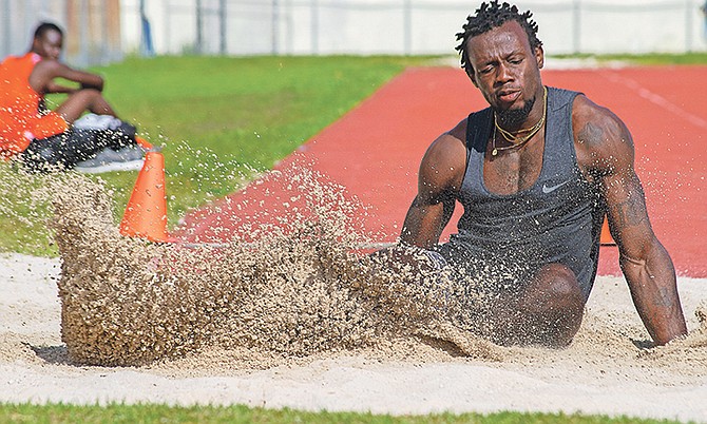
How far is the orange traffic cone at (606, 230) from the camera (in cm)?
1394.5
